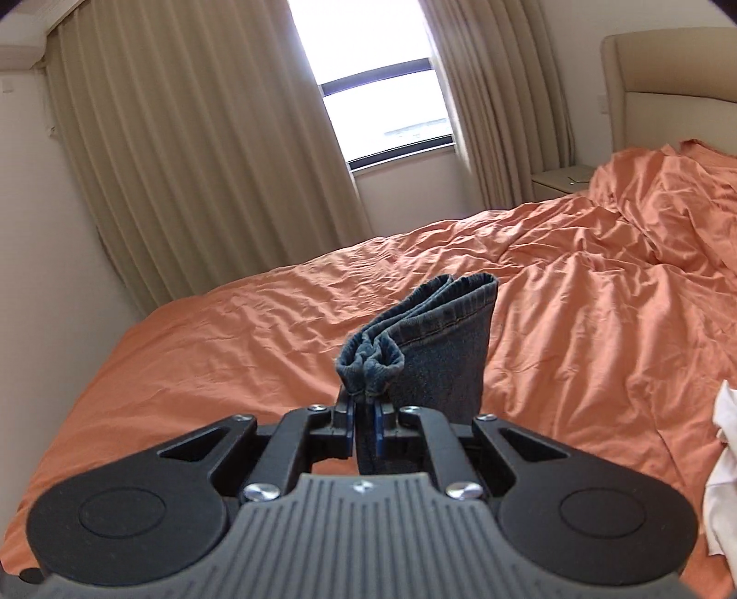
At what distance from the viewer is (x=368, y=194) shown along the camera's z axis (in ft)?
5.467

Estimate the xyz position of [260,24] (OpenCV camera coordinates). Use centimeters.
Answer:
(-47.0, -129.0, 110.9)

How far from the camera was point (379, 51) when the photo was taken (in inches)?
55.31

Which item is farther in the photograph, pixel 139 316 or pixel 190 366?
pixel 139 316

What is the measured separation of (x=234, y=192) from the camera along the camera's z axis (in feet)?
4.804

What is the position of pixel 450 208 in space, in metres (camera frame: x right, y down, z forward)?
(0.462, -0.528, 1.726)

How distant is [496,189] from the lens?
1.552 meters

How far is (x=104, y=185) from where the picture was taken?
54.23 inches

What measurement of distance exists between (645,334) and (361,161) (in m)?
1.543

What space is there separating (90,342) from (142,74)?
4.487 feet

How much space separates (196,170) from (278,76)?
0.580m

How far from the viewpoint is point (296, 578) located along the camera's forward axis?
0.118ft

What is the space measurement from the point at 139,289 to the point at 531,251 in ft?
6.326

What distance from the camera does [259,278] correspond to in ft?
3.602

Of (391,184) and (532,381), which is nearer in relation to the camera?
(532,381)

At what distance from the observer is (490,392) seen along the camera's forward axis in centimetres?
43.9

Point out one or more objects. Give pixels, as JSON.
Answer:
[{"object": "hems", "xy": [417, 323]}]

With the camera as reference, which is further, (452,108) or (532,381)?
(452,108)
